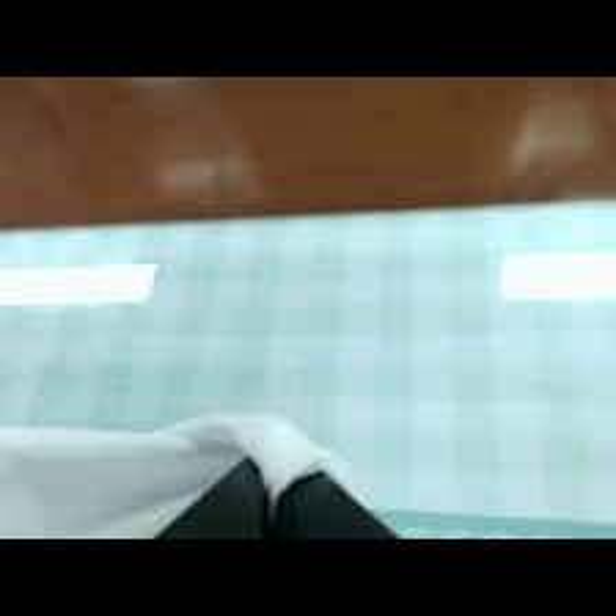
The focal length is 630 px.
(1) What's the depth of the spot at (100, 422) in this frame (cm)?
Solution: 68.7 cm
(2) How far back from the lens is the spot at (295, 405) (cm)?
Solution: 64.9 cm
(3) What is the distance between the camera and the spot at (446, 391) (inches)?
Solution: 24.4 in
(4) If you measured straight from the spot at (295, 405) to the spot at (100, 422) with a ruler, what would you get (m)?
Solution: 0.216 m
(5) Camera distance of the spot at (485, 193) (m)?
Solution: 0.729 m
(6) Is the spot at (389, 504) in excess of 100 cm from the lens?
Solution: No
